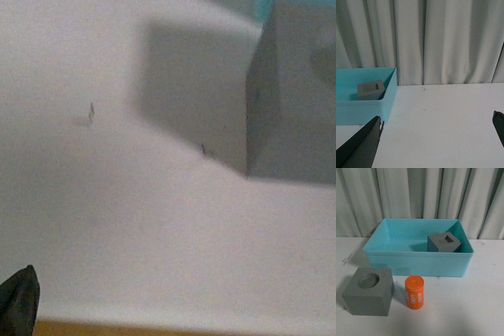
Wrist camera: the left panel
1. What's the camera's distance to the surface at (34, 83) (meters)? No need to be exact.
Around 0.35 m.
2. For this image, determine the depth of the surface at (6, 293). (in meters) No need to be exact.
It's 0.09 m away.
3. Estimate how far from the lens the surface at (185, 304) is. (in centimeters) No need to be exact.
About 28 cm from the camera.
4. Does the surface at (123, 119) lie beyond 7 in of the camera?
yep
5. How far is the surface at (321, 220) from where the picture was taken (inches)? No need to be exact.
The camera is 12 in from the surface at (321, 220).
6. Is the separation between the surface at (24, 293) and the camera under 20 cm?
yep
